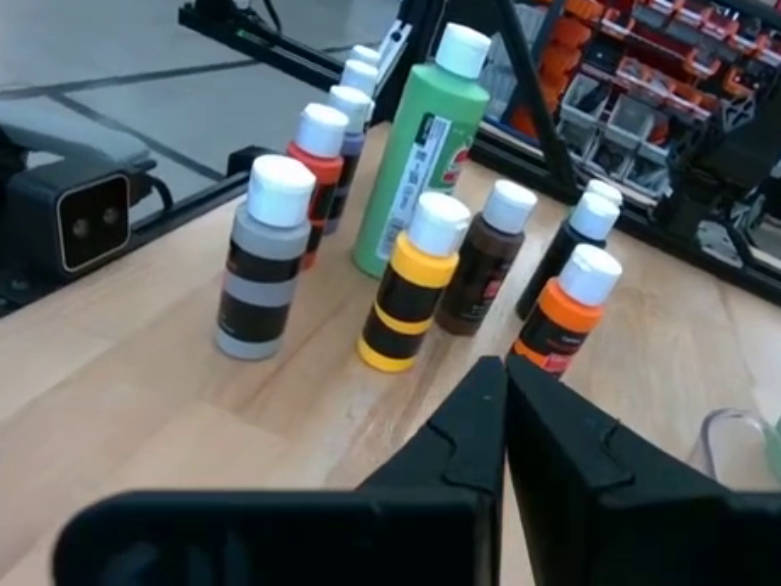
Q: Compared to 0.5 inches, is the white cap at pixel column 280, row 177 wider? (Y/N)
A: Y
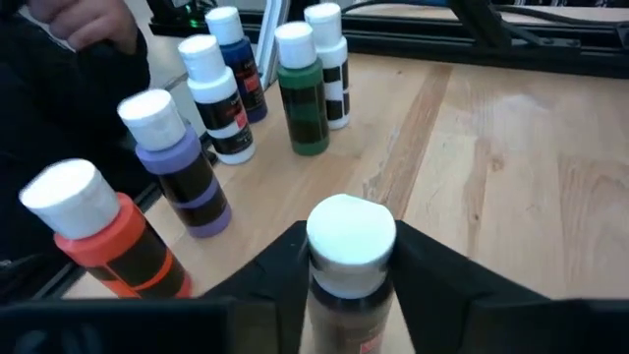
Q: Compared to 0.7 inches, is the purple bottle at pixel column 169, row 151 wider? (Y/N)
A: Y
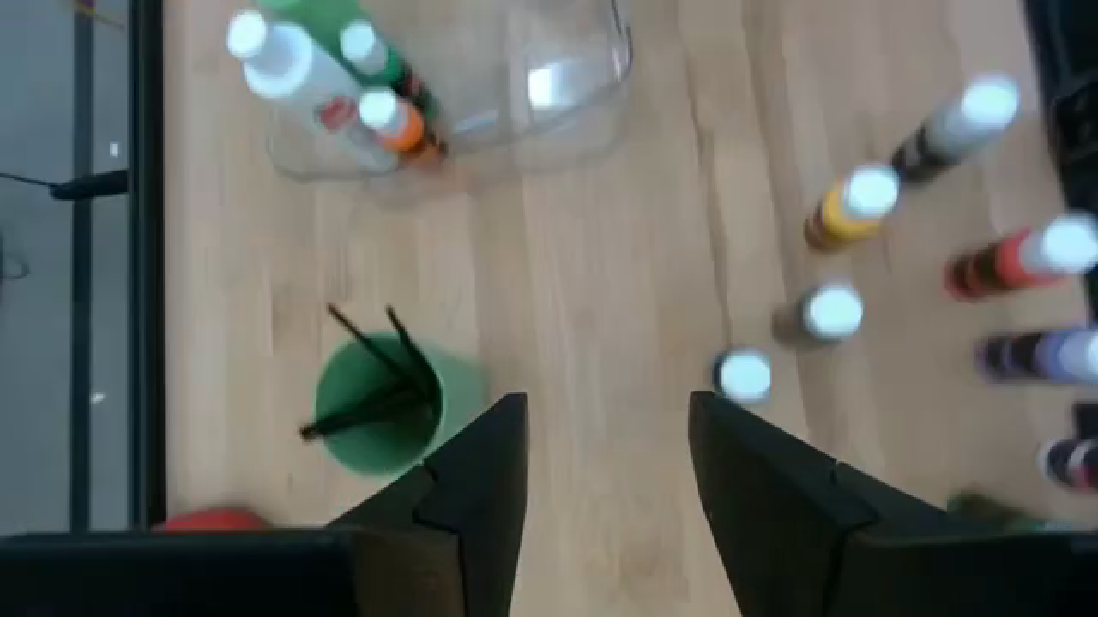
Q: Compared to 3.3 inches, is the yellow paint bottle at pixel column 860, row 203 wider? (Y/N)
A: N
